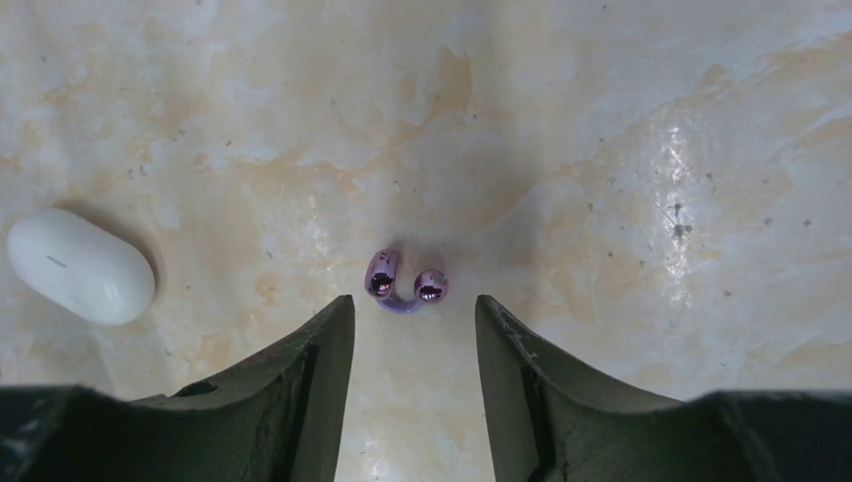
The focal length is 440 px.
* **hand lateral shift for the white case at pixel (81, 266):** Left by 5.5 inches
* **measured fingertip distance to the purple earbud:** 0.4 inches
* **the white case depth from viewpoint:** 7.1 inches
